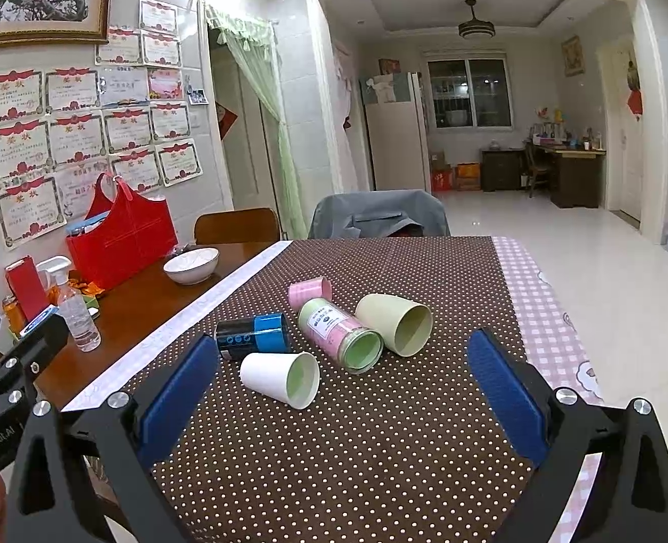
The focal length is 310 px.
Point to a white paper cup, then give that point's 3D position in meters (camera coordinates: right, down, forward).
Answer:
[281, 378], at (-0.061, 0.124, 0.348)

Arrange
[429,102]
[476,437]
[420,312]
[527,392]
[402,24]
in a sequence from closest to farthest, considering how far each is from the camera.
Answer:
[527,392] → [476,437] → [420,312] → [402,24] → [429,102]

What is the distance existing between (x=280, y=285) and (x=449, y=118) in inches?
184.64

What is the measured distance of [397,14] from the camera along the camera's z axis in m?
2.958

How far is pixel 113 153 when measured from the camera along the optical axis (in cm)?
97.6

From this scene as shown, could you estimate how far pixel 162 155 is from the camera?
1.241m

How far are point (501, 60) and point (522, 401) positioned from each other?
5.325 meters

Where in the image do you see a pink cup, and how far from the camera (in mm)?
(310,290), 561 mm

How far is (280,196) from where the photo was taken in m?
2.582

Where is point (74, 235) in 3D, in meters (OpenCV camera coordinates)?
(-0.860, -0.095, 0.773)

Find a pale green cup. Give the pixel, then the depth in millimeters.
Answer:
(395, 322), 404 millimeters

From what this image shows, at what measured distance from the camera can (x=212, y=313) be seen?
0.625 meters

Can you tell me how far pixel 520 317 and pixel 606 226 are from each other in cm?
308.9

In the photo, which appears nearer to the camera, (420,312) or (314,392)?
(314,392)

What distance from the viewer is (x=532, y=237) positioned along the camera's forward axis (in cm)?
235.5

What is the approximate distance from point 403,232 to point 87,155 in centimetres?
123.2

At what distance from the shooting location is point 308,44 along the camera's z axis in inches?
80.61

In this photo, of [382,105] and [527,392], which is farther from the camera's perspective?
[382,105]

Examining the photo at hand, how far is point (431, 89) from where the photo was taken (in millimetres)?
4128

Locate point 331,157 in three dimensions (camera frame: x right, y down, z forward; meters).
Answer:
(-0.023, -0.907, 2.399)
